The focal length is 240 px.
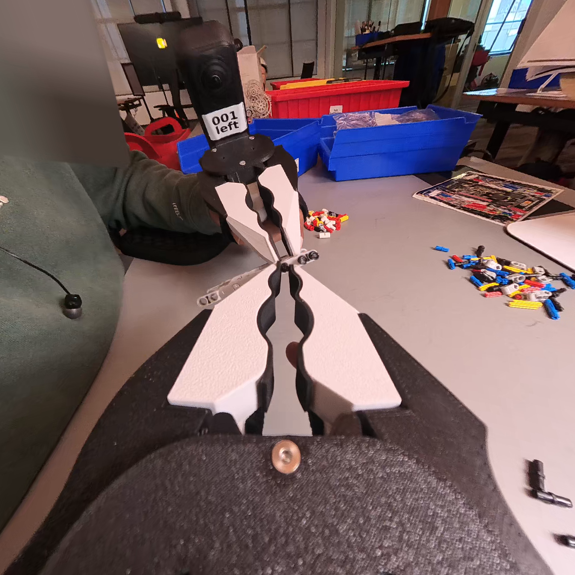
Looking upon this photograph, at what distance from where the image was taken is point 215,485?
45 millimetres

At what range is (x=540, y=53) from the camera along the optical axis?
1.030ft

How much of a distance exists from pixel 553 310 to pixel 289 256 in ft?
0.863

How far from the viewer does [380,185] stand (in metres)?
0.514

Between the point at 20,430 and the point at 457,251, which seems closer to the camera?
the point at 20,430

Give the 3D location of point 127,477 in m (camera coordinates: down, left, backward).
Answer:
(0.037, 0.031, -0.047)

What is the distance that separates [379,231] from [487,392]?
0.253m

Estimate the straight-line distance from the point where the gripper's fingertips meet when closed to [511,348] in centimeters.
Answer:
21.7

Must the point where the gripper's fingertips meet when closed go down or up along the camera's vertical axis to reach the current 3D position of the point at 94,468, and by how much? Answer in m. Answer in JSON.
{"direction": "down", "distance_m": 0.053}

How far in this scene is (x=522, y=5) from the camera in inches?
160.67

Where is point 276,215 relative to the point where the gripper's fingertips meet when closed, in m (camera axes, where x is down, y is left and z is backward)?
(-0.044, 0.009, -0.045)

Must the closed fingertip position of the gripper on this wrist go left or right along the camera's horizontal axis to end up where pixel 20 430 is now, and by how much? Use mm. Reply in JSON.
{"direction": "left", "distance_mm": 188}

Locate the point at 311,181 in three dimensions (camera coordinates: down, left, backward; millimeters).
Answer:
(-249, -57, -566)

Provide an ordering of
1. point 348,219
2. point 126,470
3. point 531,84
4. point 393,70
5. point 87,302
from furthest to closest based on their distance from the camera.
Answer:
point 393,70 → point 531,84 → point 348,219 → point 87,302 → point 126,470

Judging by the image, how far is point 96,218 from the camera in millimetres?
300

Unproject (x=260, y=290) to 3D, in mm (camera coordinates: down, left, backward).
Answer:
(1, 12, -107)

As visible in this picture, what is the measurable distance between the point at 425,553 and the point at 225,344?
64mm

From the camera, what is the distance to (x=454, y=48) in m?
3.655

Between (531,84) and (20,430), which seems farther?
(531,84)

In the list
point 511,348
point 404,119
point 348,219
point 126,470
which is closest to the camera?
point 126,470

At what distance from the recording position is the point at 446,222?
380mm

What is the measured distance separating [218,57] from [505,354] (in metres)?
0.331

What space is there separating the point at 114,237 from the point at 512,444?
0.534 metres

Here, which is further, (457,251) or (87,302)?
(457,251)

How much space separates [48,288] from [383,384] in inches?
11.03

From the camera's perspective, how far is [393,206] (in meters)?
0.437

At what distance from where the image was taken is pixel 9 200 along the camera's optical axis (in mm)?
202
